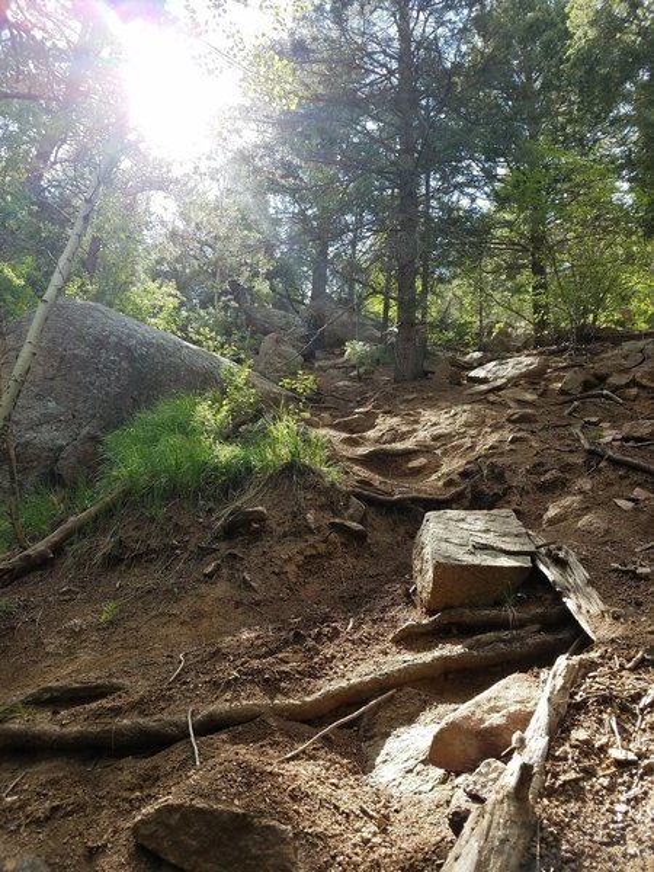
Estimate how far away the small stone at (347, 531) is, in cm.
446.5
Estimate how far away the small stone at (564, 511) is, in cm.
437.5
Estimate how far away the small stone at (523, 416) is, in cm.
623.8
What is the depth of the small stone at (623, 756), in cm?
184.0
